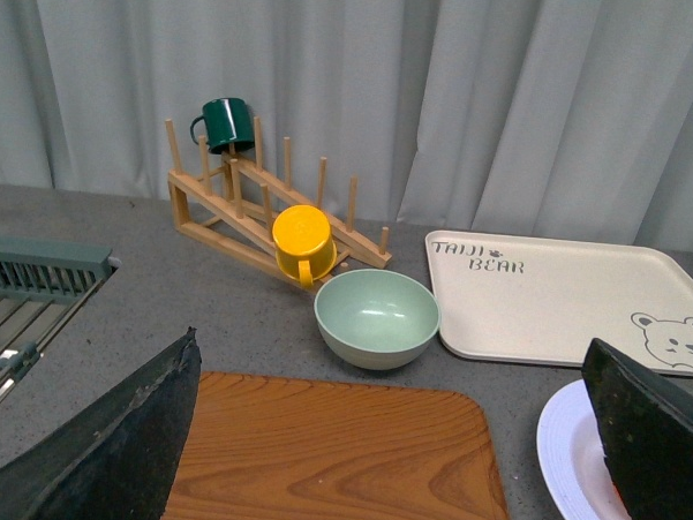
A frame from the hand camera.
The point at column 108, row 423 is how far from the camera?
70 mm
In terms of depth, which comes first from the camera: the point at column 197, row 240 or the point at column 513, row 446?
the point at column 513, row 446
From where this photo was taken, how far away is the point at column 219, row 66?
686 mm
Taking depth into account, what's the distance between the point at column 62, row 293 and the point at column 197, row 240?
203 mm
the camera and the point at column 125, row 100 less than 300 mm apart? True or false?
false
